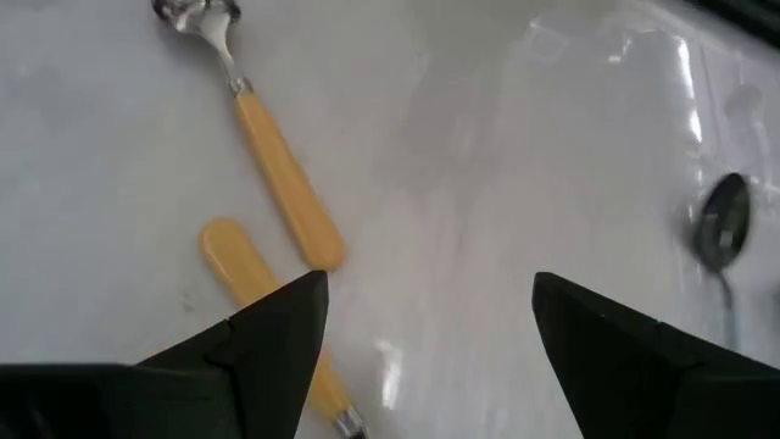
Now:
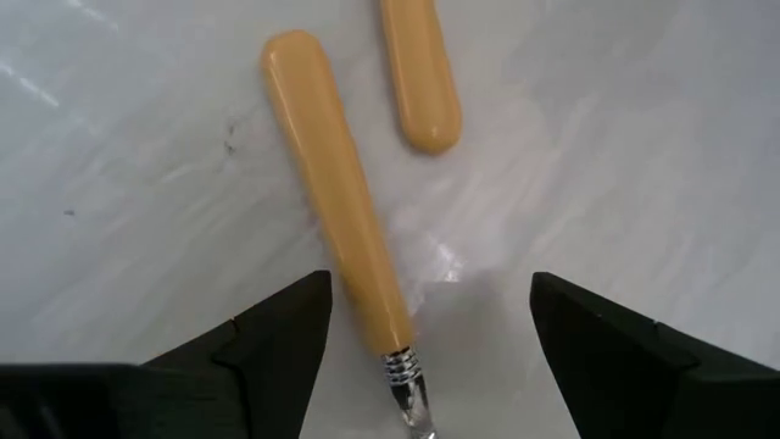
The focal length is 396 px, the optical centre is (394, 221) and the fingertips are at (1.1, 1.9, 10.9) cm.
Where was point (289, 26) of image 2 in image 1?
[213, 217]
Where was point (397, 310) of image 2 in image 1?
[336, 386]
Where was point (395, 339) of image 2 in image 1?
[339, 405]
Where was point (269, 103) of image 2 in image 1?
[209, 268]
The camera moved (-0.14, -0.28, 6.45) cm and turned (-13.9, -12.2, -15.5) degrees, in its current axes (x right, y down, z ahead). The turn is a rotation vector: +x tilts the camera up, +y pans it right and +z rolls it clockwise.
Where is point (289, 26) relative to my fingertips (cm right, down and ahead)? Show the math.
Same point in image 1: (213, 217)
Lens distortion: small
Corrected for the turn = (213, 217) rotated by (13.9, 12.2, 15.5) degrees = (321, 87)
Disparity in y = 87 - 26 = 61 px
Pixels from centre = 87 - 221 = -134 px
Depth = (focal length * move down - pixels from centre * move ahead) / disparity = (396 * (-0.28) - (-134) * 6.45) / 61 = (-110.88 - (-864.3)) / 61 = 753.42 / 61 = 12.4 cm
Right of the camera = (x - centre x) * depth / focal length = (289 - 394) * 12.4 / 396 = -3.3 cm
Down from the camera = (y - centre y) * depth / focal length = (26 - 221) * 12.4 / 396 = -6.1 cm
Offset = (right, down, depth) - fingertips = (-3.3, -6.1, 12.4) - (1.1, 1.9, 10.9) = (-4.4, -8.0, 1.5) cm
Would closing now pinch that exact spot? no
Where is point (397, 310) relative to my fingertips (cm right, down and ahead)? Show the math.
Same point in image 1: (336, 386)
Lens distortion: small
Corrected for the turn = (336, 386) rotated by (13.9, 12.2, 15.5) degrees = (395, 272)
Disparity in y = 272 - 310 = -38 px
Pixels from centre = 272 - 221 = 51 px
Depth = (focal length * move down - pixels from centre * move ahead) / disparity = (396 * (-0.28) - 51 * 6.45) / (-38) = (-110.88 - 328.95) / (-38) = -439.83 / (-38) = 11.6 cm
Right of the camera = (x - centre x) * depth / focal length = (397 - 394) * 11.6 / 396 = 0.1 cm
Down from the camera = (y - centre y) * depth / focal length = (310 - 221) * 11.6 / 396 = 2.6 cm
Offset = (right, down, depth) - fingertips = (0.1, 2.6, 11.6) - (1.1, 1.9, 10.9) = (-1.0, 0.7, 0.7) cm
Would closing now pinch that exact spot? yes
